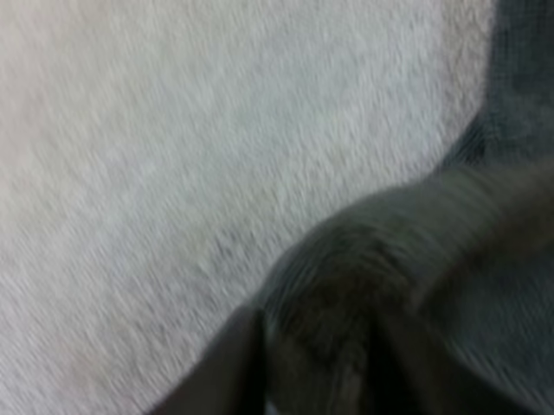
Estimate how far from the lens the point at (216, 297) is. [cm] 15.4 centimeters
What's the distance between the point at (81, 179) and the point at (498, 115) in cm? 12.5 centimeters
Can you tell how far the point at (90, 354) is from the camera in cm? 15.9 centimeters
Give me the depth of the point at (297, 171). [cm] 15.6 centimeters
Let me know the depth of the point at (314, 79). [cm] 16.0 centimeters
distance from camera to the point at (498, 115) in cm? 12.7 centimeters
Of the point at (486, 26) and the point at (81, 179), which has the smaller depth? the point at (486, 26)
